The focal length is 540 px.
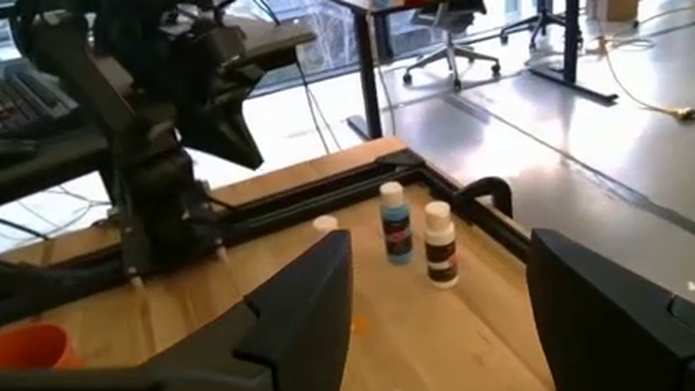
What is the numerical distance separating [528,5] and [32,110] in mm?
3838

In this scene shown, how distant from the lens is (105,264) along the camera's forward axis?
0.747 metres

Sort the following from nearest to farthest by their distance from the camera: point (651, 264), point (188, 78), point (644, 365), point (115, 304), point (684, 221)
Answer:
point (644, 365) < point (188, 78) < point (115, 304) < point (651, 264) < point (684, 221)

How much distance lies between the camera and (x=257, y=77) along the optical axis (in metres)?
0.589

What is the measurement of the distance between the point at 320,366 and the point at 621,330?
0.041 metres

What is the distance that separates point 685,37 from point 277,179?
161.37 inches

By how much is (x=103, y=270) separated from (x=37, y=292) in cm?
7.5

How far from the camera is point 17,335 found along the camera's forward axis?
470mm

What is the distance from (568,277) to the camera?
83 mm

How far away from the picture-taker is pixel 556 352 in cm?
8.9

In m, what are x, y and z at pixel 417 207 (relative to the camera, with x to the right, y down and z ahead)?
(0.101, 0.017, 0.764)

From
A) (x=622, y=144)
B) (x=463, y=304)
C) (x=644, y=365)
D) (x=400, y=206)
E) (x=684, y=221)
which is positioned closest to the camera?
(x=644, y=365)

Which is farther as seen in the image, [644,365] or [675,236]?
[675,236]

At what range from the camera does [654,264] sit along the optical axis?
1805 mm

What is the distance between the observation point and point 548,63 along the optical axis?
358.5cm

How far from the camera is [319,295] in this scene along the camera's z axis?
0.077 metres

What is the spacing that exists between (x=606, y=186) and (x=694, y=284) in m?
0.671

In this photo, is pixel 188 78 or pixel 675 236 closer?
pixel 188 78

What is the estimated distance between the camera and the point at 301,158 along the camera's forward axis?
290.8cm

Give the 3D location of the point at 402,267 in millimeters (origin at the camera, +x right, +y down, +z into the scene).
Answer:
(68, 86, 654)

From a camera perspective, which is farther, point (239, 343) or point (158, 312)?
point (158, 312)

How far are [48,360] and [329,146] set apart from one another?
2541mm

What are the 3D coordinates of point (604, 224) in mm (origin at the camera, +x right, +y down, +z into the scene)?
(1017, 116, 2045)
